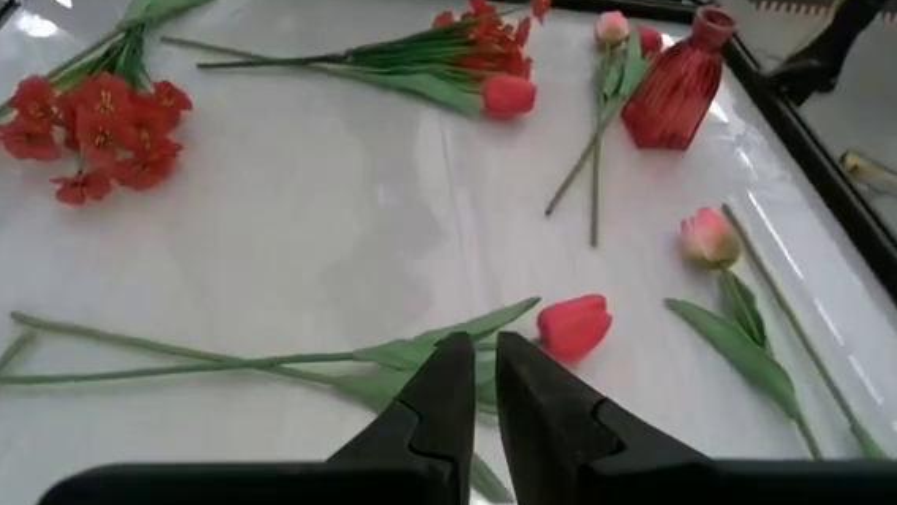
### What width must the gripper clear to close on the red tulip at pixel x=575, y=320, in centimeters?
Approximately 4.5 cm.

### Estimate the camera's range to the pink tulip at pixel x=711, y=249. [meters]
Somewhere near 0.365 m.

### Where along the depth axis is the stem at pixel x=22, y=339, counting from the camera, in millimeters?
Close to 282 mm.

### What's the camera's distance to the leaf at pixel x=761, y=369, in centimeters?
32.2 cm, roughly.

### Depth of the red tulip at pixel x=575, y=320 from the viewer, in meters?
About 0.301 m from the camera.

